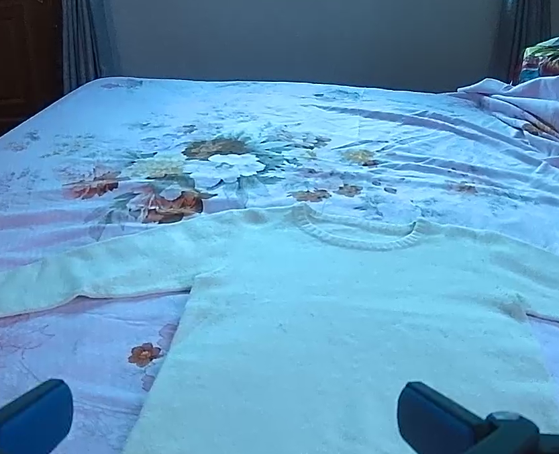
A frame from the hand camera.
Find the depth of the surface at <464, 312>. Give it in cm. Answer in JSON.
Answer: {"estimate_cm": 51.3}
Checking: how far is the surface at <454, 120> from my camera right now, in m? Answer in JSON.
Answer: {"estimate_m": 1.127}
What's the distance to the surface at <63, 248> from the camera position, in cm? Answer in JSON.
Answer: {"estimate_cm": 61.7}
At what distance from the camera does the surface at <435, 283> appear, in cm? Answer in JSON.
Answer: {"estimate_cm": 56.1}
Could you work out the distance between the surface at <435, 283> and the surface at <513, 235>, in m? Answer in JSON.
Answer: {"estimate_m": 0.196}
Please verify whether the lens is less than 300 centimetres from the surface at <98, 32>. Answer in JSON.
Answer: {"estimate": true}
